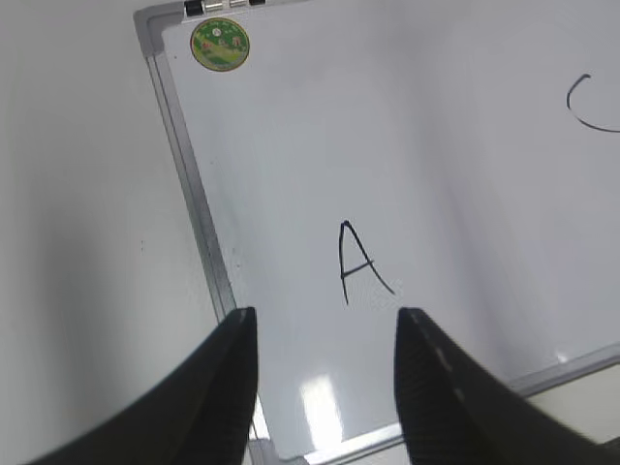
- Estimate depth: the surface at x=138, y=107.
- approx. 0.438 meters
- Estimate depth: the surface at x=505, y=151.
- approx. 0.483 meters
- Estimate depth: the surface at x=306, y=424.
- approx. 0.416 meters
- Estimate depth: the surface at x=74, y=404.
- approx. 0.396 meters
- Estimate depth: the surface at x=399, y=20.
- approx. 0.487 meters
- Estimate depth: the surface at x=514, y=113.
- approx. 0.491 meters
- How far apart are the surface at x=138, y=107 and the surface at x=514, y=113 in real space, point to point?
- approx. 0.370 meters
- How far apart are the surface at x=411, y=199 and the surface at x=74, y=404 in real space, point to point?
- approx. 0.345 meters
